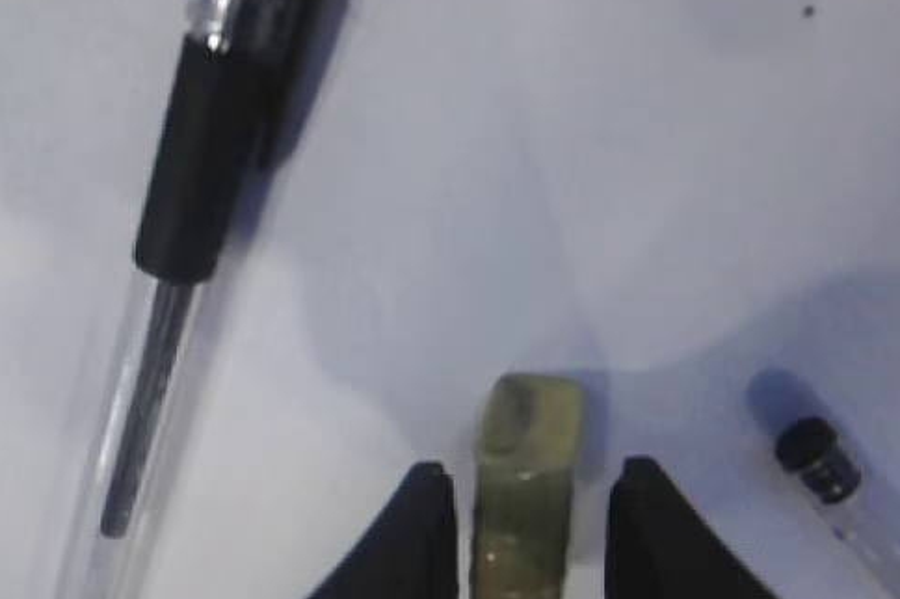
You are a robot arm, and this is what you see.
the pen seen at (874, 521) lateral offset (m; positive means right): +0.048
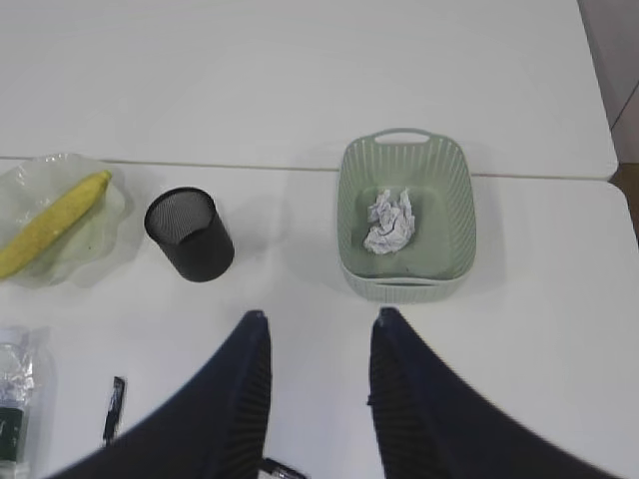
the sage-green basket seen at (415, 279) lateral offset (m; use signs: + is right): +0.108
